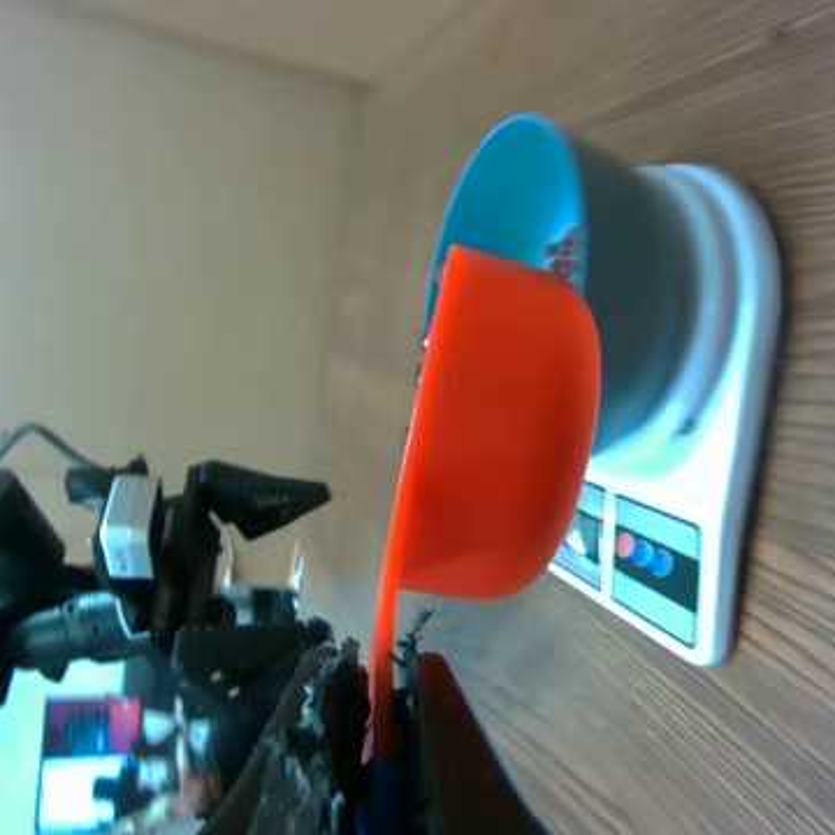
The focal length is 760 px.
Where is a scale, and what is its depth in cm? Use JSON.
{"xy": [655, 541], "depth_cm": 34.4}
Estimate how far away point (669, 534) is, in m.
0.335
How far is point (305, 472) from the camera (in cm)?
117.6
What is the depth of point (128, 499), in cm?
38.5
